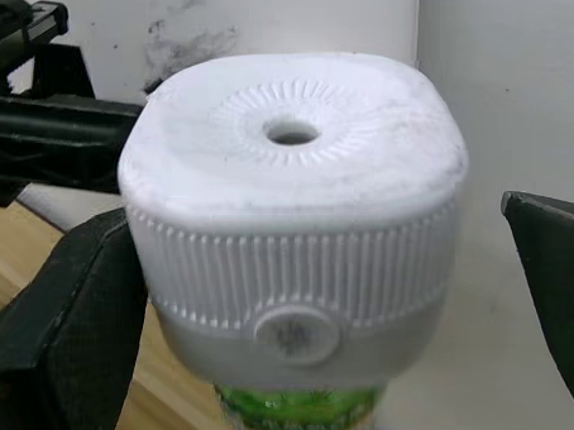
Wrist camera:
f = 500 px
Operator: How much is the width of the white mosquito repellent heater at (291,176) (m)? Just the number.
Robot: 0.049
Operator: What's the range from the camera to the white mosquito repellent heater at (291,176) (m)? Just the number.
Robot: 0.071
